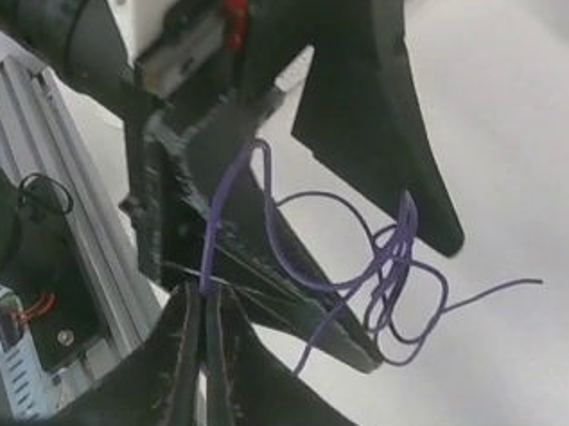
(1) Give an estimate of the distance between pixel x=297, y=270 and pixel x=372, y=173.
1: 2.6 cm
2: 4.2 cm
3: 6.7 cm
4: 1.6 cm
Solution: 3
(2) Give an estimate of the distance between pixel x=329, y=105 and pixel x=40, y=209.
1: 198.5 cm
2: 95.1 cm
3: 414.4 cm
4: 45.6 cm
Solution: 4
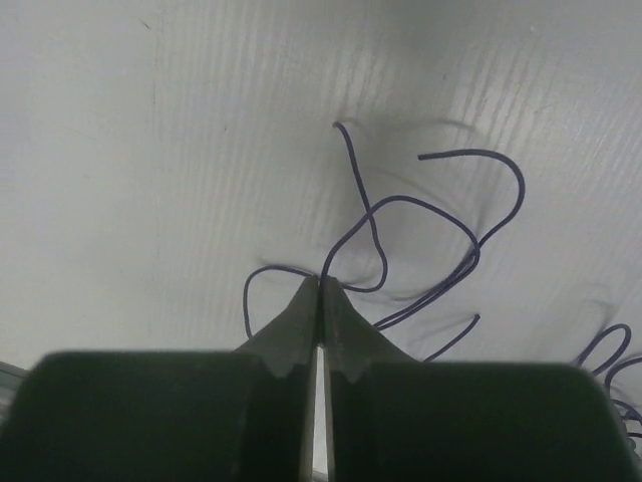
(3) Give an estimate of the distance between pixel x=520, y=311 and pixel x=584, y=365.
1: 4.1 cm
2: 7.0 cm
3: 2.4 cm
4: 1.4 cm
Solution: 1
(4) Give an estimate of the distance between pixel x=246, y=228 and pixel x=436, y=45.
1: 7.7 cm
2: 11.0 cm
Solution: 2
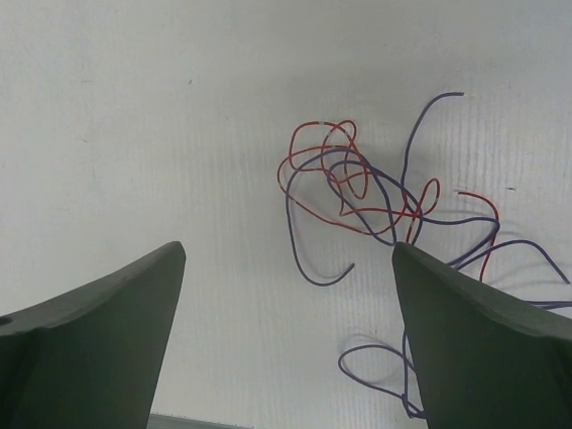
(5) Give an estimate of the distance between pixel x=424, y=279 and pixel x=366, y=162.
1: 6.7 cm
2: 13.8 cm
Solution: 2
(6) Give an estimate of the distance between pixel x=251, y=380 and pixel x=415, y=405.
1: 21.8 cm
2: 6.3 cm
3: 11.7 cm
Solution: 3
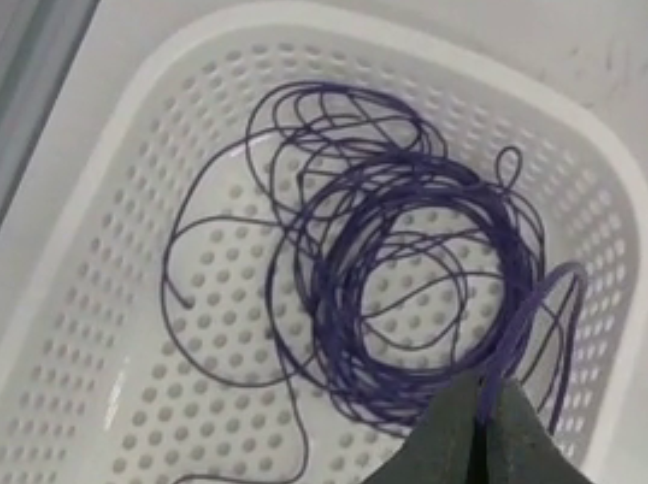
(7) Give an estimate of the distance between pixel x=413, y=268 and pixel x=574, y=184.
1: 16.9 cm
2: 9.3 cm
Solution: 2
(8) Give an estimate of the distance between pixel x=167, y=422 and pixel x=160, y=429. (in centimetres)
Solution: 0.5 cm.
